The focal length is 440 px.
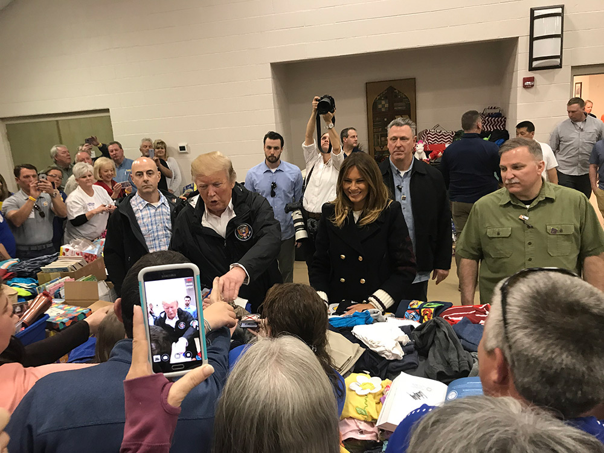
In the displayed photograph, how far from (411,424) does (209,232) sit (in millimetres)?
1612

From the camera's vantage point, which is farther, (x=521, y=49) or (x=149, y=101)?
(x=149, y=101)

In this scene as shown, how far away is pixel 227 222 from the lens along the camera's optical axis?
8.01ft

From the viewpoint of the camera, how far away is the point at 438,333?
1879mm

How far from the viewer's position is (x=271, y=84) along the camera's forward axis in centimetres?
664

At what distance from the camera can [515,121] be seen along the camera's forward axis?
6211 millimetres

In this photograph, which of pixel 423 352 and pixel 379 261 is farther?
pixel 379 261

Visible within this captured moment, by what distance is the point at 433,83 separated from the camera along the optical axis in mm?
7051

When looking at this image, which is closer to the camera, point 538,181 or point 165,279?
point 165,279

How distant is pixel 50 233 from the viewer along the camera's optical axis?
14.0 ft

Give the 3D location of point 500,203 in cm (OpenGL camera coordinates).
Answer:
(108, 13, -239)

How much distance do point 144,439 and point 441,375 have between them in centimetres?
125

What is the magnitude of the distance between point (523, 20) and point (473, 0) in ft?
2.36

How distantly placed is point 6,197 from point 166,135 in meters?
3.14

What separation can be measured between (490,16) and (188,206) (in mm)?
5395

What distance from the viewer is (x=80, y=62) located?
7.15m

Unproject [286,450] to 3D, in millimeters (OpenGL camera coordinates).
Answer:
(-29, -427, -836)

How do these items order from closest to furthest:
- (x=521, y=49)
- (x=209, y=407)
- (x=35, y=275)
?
(x=209, y=407) → (x=35, y=275) → (x=521, y=49)

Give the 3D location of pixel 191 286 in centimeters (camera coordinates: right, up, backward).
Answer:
(-29, -16, -116)

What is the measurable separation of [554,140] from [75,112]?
7504mm

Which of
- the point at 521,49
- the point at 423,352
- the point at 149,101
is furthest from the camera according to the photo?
the point at 149,101

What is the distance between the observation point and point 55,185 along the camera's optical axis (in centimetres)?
483

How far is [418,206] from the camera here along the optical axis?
3.07 metres
